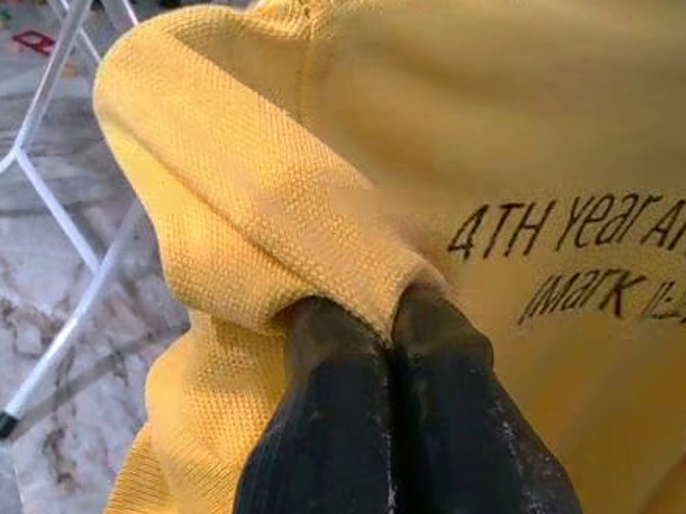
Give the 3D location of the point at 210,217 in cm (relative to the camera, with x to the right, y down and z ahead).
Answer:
(-2.1, -0.6, 10.0)

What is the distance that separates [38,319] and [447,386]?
1018mm

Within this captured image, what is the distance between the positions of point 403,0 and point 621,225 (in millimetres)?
157

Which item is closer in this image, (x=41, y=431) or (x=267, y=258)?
(x=267, y=258)

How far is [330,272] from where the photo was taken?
8.7 cm

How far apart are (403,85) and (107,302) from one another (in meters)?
0.960

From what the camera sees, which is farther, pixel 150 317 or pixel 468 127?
pixel 150 317

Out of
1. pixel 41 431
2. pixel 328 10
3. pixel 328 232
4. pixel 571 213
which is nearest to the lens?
pixel 328 232

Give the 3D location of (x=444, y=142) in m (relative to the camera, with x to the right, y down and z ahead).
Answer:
(0.024, -0.027, 0.152)

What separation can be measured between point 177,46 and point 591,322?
0.784 ft

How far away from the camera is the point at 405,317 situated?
8.0 cm

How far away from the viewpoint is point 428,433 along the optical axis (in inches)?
2.49

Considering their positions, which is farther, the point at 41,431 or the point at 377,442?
the point at 41,431

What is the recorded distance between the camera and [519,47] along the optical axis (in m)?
0.151

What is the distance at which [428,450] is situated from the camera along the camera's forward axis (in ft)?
0.203

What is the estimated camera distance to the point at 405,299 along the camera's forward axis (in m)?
0.085

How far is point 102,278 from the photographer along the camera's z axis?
86.7 centimetres

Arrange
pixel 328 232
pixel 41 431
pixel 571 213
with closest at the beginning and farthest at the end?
pixel 328 232 < pixel 571 213 < pixel 41 431

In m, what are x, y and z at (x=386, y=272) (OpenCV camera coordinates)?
(0.006, 0.002, 0.087)

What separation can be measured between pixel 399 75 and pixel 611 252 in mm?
162

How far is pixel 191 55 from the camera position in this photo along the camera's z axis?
0.113m

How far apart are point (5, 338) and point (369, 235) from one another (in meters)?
0.979

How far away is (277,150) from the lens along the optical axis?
0.100 m
